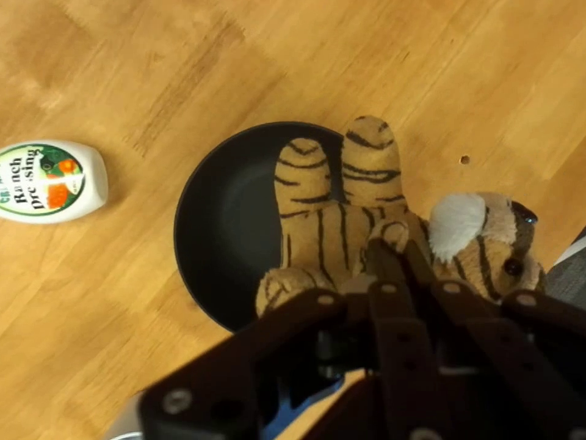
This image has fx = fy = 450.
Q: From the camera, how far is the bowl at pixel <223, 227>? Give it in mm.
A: Roughly 366 millimetres from the viewpoint.
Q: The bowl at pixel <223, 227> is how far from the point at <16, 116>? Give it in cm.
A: 17.9 centimetres or so.
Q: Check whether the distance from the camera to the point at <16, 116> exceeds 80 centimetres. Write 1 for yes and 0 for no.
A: 0
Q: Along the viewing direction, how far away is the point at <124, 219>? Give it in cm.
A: 37.9 centimetres from the camera.
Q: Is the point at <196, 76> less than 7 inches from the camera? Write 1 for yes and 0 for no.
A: 0
